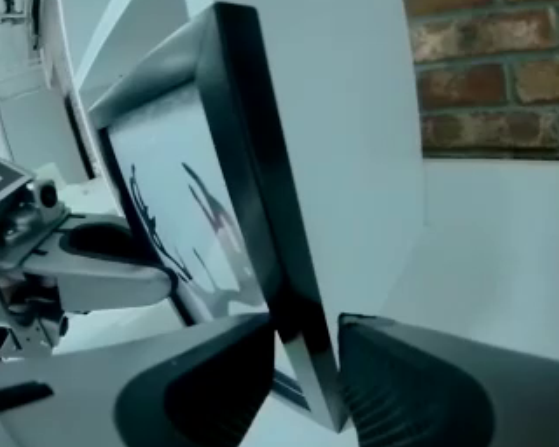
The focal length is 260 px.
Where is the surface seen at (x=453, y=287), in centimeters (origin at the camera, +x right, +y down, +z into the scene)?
(14.8, 5.9, 20.1)

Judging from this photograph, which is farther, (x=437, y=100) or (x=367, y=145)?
(x=437, y=100)

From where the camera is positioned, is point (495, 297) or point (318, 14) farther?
point (495, 297)

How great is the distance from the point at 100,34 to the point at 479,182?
0.350 m

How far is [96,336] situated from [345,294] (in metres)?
0.270

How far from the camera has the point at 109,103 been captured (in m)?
0.128

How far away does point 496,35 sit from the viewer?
193mm

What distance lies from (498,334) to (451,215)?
15.0 centimetres

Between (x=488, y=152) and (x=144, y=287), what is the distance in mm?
389

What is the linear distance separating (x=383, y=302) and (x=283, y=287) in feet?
0.454

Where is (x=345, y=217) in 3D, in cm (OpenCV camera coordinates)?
(3.4, -0.3, 13.7)

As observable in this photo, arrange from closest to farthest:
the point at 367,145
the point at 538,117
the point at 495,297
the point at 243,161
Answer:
the point at 243,161 < the point at 367,145 < the point at 495,297 < the point at 538,117

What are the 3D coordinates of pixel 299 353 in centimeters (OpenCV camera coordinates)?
(0.8, 5.9, 11.6)

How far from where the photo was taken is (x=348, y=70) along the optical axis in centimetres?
12.1

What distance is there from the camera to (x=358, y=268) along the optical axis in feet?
0.513

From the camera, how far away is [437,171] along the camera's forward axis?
25.2 cm

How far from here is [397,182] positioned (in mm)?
188

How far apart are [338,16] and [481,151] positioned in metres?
0.281

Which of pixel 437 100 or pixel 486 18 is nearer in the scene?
pixel 486 18

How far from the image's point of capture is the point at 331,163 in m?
0.123

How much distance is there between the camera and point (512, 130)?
23.6 centimetres

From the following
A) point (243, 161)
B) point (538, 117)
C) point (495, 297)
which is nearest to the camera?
point (243, 161)

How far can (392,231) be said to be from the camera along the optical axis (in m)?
0.192
